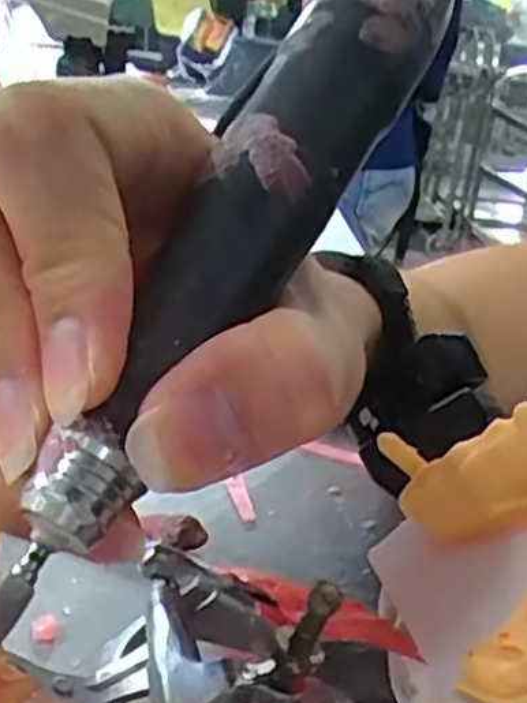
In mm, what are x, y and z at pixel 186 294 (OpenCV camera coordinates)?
(-12, -9, 139)

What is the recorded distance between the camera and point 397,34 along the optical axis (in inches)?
6.70

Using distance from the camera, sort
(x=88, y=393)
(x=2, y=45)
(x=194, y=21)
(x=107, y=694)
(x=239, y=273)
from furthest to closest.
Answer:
(x=194, y=21)
(x=2, y=45)
(x=107, y=694)
(x=239, y=273)
(x=88, y=393)

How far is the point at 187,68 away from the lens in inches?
63.70

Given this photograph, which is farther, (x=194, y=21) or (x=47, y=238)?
(x=194, y=21)

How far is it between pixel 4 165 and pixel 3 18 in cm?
113.7

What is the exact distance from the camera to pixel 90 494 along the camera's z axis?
126mm

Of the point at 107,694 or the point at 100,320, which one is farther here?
the point at 107,694

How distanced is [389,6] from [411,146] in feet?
4.51

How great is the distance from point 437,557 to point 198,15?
1.54 m

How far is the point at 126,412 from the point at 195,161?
5.3 centimetres

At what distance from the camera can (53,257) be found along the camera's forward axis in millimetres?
127

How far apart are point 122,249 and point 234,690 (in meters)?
0.09

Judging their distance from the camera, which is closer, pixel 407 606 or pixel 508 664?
pixel 508 664

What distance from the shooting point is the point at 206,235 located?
145 millimetres

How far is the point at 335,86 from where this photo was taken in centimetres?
16.8

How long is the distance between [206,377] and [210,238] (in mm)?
28

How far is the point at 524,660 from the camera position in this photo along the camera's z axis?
0.441ft

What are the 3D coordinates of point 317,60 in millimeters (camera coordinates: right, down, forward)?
(10, -55, 167)

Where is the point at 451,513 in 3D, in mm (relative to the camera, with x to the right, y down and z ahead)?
(40, 34, 180)

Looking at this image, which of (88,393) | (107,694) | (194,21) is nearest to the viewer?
(88,393)

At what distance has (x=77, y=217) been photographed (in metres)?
0.13

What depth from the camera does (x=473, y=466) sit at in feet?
0.56
